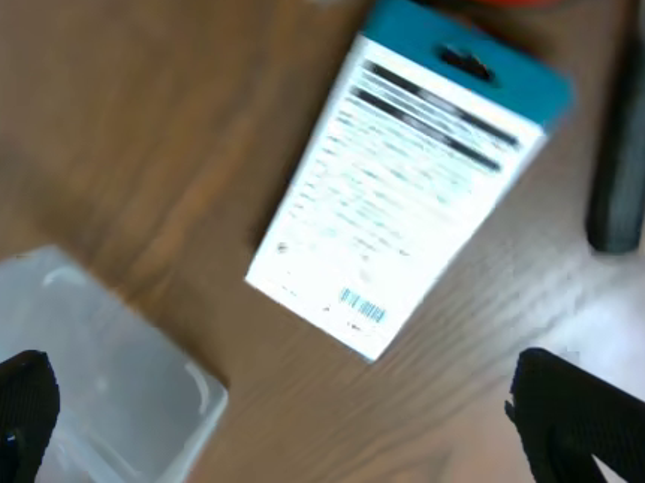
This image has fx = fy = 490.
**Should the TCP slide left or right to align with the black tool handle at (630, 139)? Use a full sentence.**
With respect to the fingers, the black tool handle at (630, 139) is located on the right.

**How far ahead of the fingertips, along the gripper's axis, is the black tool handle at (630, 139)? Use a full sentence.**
The gripper's remaining advance to be level with the black tool handle at (630, 139) is 0.097 meters.

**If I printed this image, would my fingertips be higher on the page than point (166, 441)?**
Yes.

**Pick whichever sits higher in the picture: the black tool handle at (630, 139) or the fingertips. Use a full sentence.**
In the picture, the black tool handle at (630, 139) appears higher than the fingertips.

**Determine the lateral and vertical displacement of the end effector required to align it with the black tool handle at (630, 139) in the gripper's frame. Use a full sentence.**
Move the gripper 0.127 meters to the right and 0.023 meters up.

